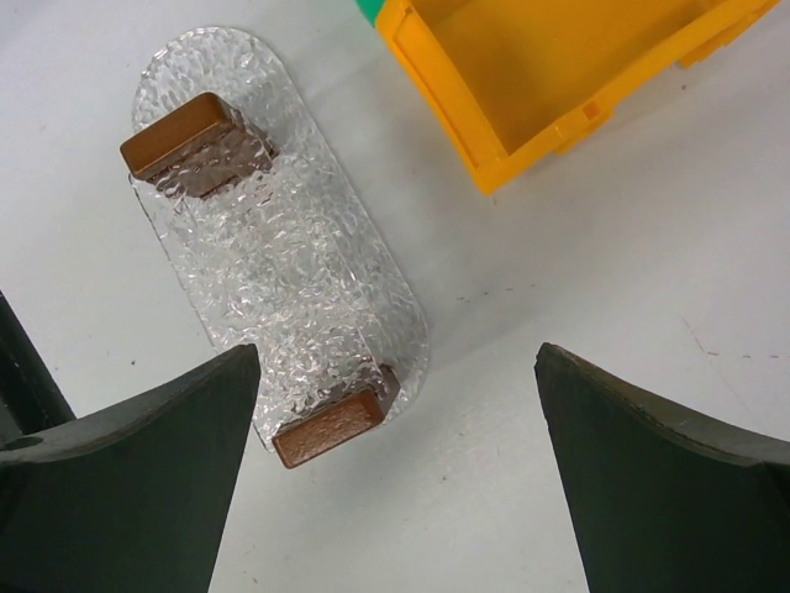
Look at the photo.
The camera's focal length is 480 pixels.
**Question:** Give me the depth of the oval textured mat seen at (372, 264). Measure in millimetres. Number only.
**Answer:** 320

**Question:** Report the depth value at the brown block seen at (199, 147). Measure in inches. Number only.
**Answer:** 10.1

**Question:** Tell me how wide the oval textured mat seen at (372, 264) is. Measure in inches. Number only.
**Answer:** 5.5

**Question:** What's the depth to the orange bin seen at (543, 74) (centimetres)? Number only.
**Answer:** 30.1

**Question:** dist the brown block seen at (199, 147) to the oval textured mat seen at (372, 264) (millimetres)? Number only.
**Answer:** 124

